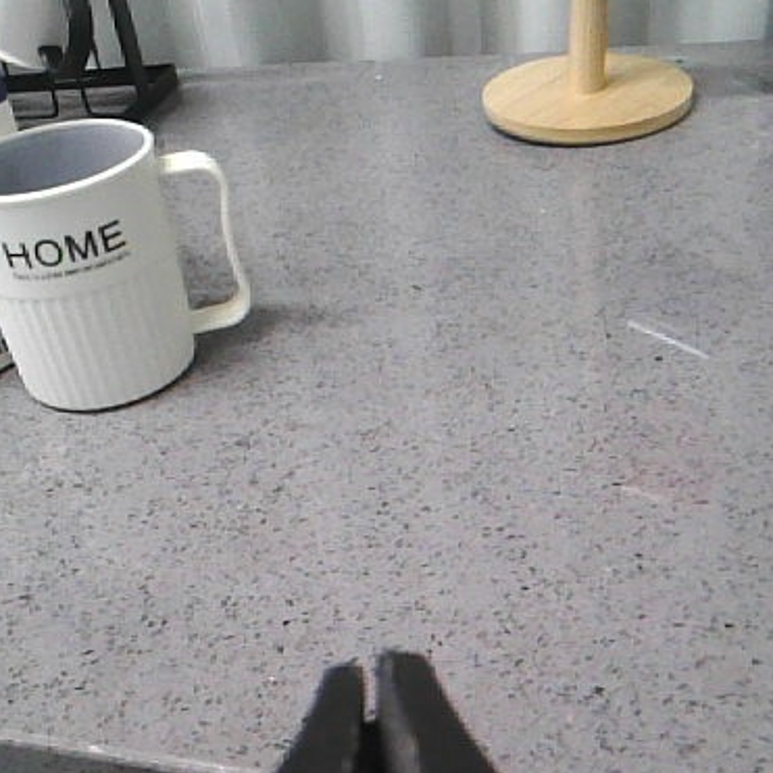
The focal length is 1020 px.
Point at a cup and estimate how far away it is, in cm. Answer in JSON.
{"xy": [57, 211], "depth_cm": 37.4}
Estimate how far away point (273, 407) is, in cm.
41.6
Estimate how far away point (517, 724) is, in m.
0.277
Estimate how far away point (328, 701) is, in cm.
10.0
